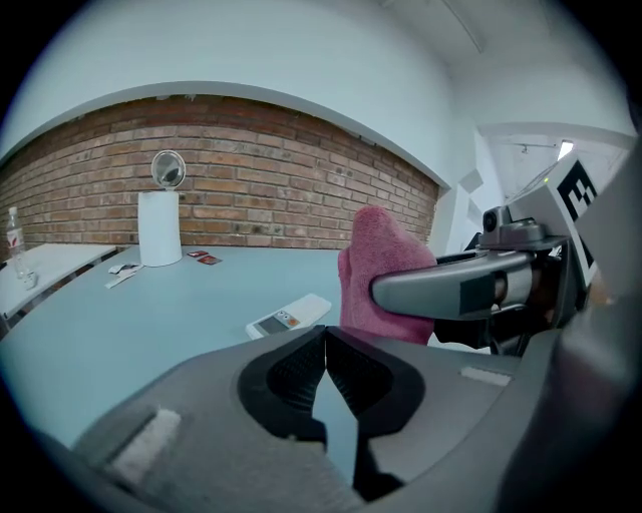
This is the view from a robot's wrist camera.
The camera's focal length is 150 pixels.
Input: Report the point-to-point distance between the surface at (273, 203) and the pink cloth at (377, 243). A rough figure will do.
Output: It comes to 642 mm.
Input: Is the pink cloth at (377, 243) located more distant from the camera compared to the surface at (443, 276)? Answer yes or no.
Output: Yes
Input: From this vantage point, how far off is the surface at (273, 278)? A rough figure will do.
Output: Around 406 mm.
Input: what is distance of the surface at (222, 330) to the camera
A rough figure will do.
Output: About 195 mm from the camera.
